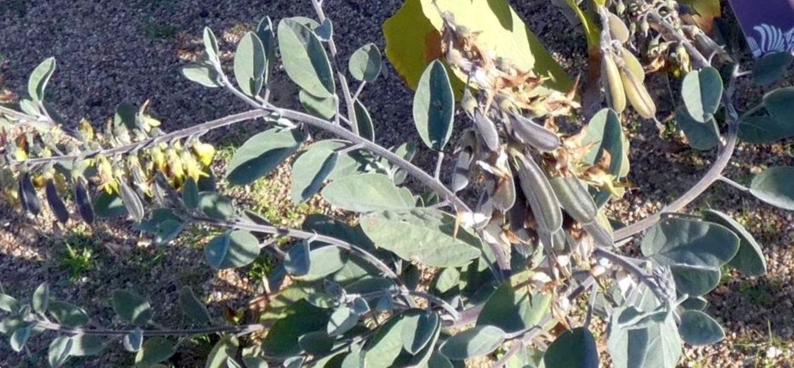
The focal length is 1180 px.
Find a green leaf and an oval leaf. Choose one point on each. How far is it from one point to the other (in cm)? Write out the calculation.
Green leaf: pixel (423, 237), depth ≈ 60.9 cm
Oval leaf: pixel (434, 106), depth ≈ 60.2 cm
Gap in the image plane ≈ 6.7 cm
Depth gap = 60.9 - 60.2 = 0.7 cm
Straight-line distance = √(gap in the image plane² + depth gap²) = √(6.7² + 0.7²) = 6.7 cm
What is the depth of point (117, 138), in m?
0.609
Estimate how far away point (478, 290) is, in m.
0.737
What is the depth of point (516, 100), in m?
0.519
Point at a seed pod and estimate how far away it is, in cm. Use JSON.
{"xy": [539, 194], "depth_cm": 52.5}
